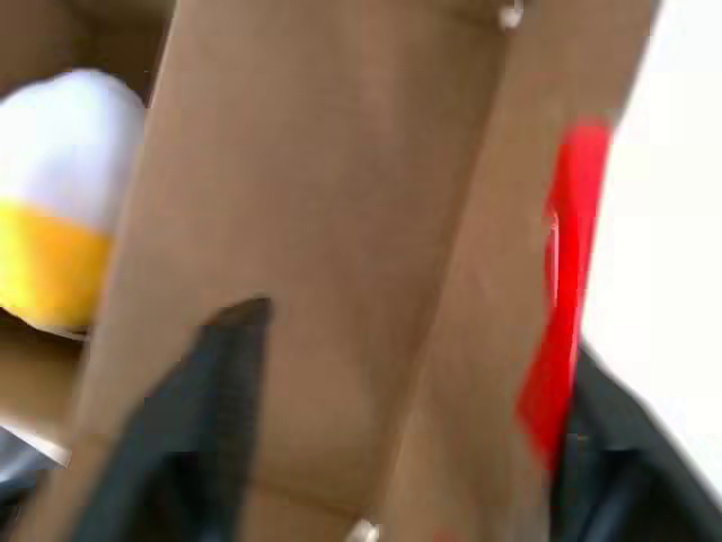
Query: Which one's further back, the point at (604, 473) or the point at (372, 398)?
Result: the point at (372, 398)
Query: Depth-wise, the point at (396, 390) or the point at (230, 361): which comes first?
Result: the point at (230, 361)
Query: Which has more distance from the camera: the point at (380, 97) or the point at (660, 451)?
Result: the point at (380, 97)
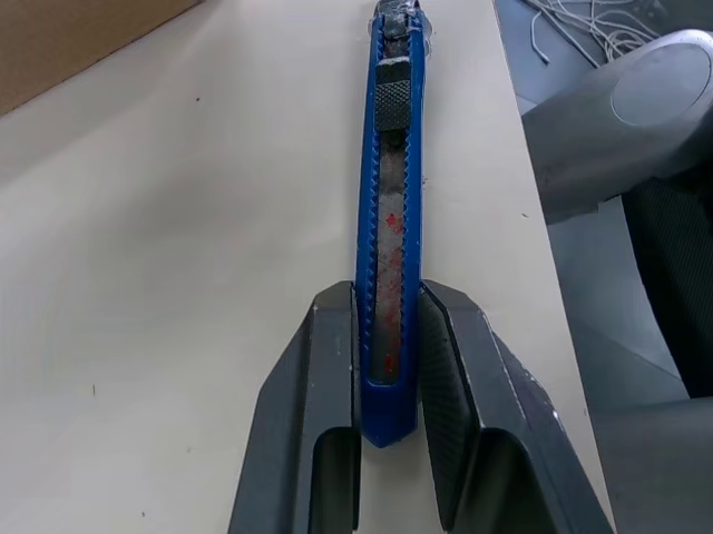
Query: Which one's further back, the box near (67, 39) or the blue cutter near (389, 210)?
Result: the box
Query: Depth-wise, the point at (677, 86) or the point at (440, 138): which comes first?
Result: the point at (440, 138)
Query: Which has more distance from the camera: the point at (101, 129) or the point at (402, 204)?
Result: the point at (101, 129)
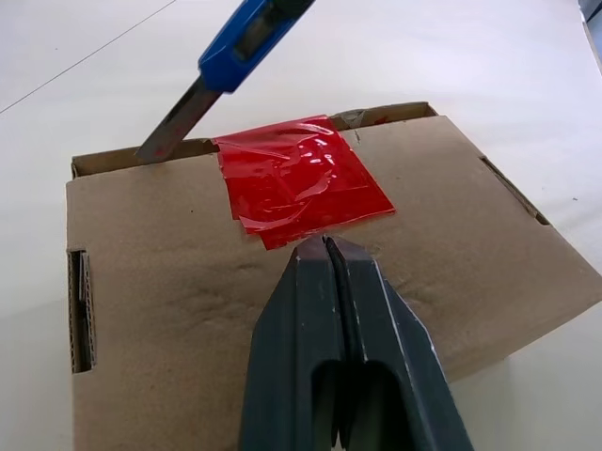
Query: Which one's further back, the point at (100, 183) or the point at (462, 373)?
Result: the point at (100, 183)
Query: Depth-wise, the point at (128, 430) or the tape near (303, 181): which comes first?
Result: the point at (128, 430)
Query: Which has more distance from the camera: the point at (393, 251) or the point at (89, 328)?
Result: the point at (393, 251)
